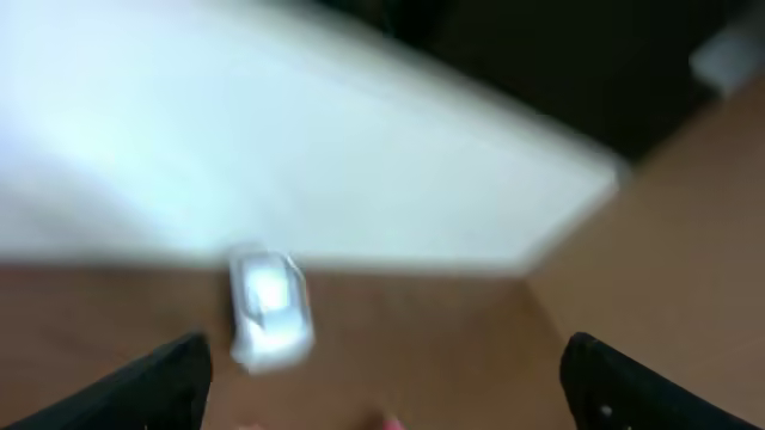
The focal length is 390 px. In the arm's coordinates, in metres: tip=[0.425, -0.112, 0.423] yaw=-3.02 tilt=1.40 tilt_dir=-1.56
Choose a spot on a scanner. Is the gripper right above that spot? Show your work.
Scanner: pixel (269, 307)
Where the gripper would land: below the picture
Offset right in the picture ≈ 0.045 m
Offset up in the picture ≈ 0.274 m
Picture right, in the arm's axes = (cos(yaw), sin(yaw)) = (cos(-3.02), sin(-3.02)) = (-0.993, -0.121)
Picture up, in the arm's axes = (-sin(yaw), cos(yaw)) = (0.121, -0.993)
Move = offset right * picture right + offset up * picture up = 0.045 * (-0.993, -0.121) + 0.274 * (0.121, -0.993) = (-0.012, -0.278) m
Target = tip + move = (0.425, -0.112) + (-0.012, -0.278) = (0.413, -0.390) m
Distance to move = sqrt((-0.012)^2 + (-0.278)^2) = 0.278 m
Lined up (within 0.02 m)? 0.278 >= 0.02, so no
